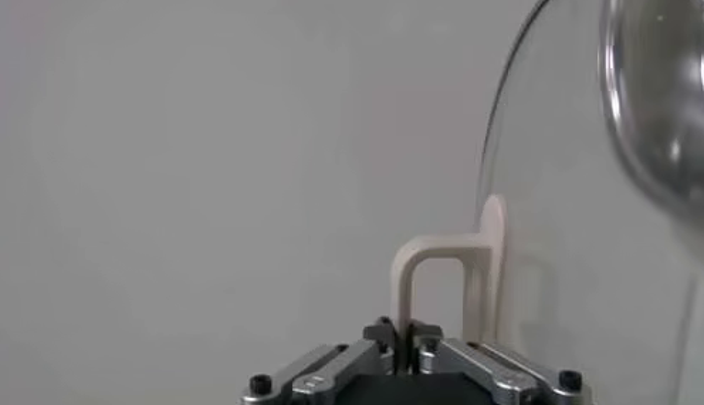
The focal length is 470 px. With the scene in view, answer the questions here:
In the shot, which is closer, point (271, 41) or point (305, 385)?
point (305, 385)

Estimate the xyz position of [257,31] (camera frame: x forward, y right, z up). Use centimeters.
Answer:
(53.5, -10.5, 18.9)

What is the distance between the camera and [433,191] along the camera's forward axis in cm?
53.6

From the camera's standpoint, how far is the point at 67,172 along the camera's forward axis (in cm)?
57.2

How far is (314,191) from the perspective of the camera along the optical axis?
54.4 centimetres

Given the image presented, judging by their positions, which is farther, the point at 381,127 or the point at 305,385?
the point at 381,127

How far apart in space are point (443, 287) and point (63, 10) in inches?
21.25

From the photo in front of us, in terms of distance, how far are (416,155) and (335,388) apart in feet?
1.323

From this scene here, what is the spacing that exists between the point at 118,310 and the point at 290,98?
0.330m

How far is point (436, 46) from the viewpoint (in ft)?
1.713

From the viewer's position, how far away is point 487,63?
1.705 feet

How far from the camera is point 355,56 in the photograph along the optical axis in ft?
1.737

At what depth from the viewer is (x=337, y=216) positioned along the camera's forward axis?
54.5 centimetres

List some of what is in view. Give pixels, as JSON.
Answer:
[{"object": "round glass lid", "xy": [599, 240]}]

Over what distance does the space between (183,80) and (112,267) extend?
0.789 feet

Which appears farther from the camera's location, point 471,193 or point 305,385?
point 471,193

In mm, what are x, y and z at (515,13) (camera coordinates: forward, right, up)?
(513, 180, 206)

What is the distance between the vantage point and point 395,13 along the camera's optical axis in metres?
0.522
